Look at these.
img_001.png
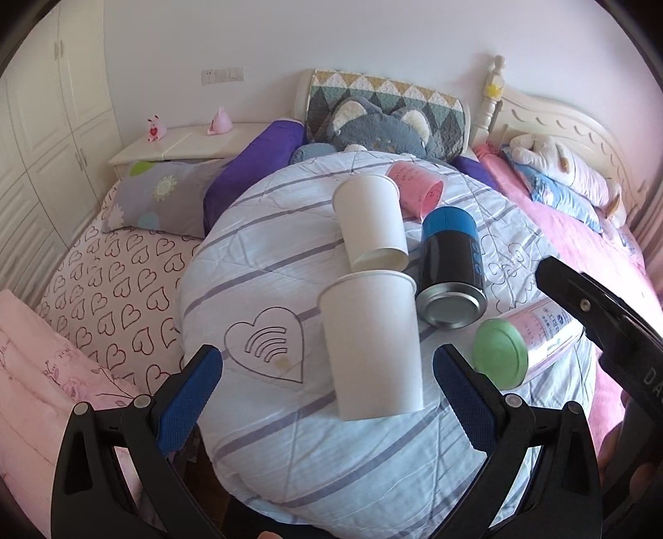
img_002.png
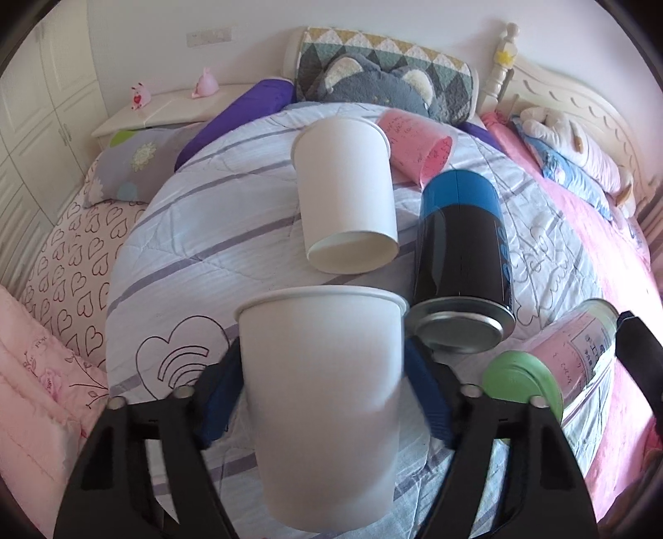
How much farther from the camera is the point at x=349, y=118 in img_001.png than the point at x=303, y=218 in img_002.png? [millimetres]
654 millimeters
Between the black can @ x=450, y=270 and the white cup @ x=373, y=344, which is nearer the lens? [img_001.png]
the white cup
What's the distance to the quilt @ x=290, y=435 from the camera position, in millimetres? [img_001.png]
147 millimeters
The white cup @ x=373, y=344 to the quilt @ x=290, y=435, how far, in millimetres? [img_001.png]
86 millimeters
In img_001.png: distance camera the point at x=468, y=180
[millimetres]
403 millimeters
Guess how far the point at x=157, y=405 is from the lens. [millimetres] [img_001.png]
60 millimeters
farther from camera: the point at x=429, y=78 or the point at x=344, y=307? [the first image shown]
the point at x=429, y=78
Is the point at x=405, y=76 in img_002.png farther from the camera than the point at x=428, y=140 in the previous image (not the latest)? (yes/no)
no
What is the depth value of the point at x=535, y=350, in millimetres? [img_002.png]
94 millimeters
